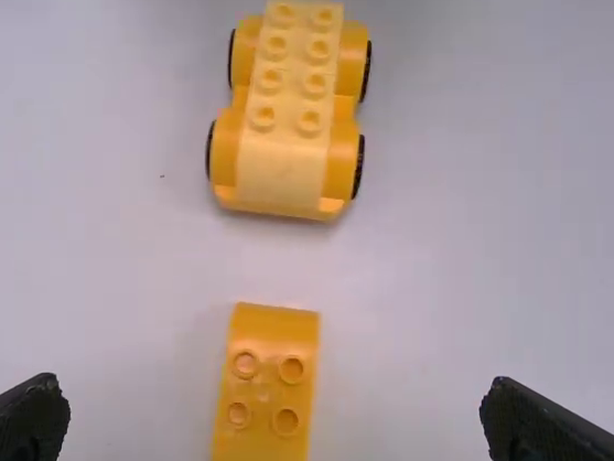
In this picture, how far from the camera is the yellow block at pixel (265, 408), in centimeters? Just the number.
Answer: 14.1
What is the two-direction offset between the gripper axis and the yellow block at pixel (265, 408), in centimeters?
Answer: left 0.2 and down 3.8
